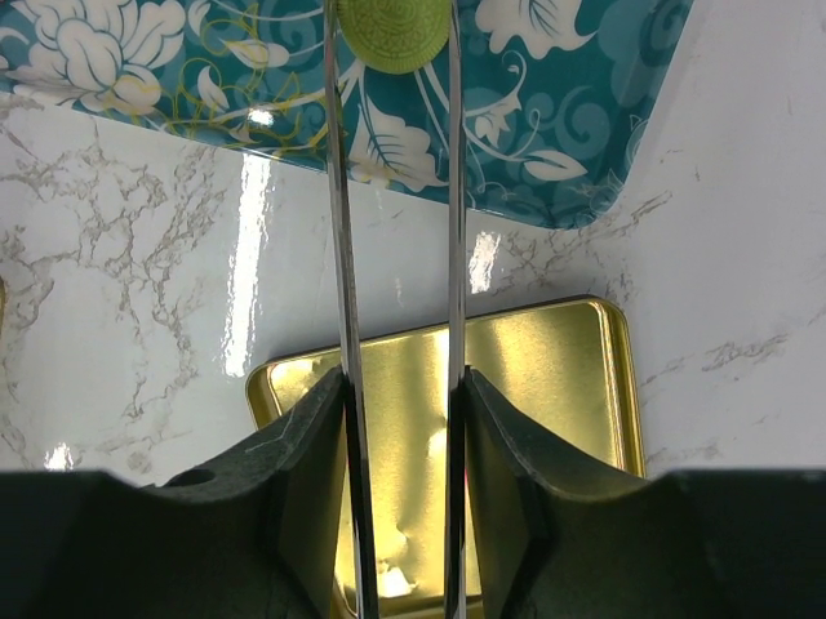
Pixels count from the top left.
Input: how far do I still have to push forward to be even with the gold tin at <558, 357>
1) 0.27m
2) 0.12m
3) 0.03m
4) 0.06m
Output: 4
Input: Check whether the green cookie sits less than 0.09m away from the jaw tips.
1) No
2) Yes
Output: 1
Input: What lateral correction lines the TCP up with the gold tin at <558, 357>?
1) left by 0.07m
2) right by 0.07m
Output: 2
